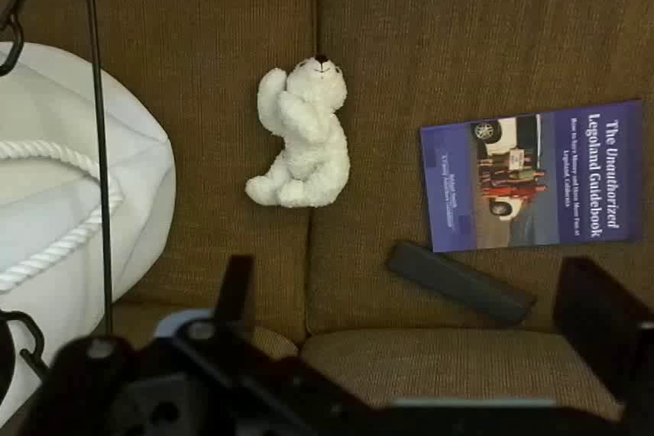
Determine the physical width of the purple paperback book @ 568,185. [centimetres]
Around 15.3 centimetres
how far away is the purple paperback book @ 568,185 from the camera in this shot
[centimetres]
Around 62.6 centimetres
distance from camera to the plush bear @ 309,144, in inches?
Around 25.0 inches
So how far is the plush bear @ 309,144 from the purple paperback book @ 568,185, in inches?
Around 11.5 inches
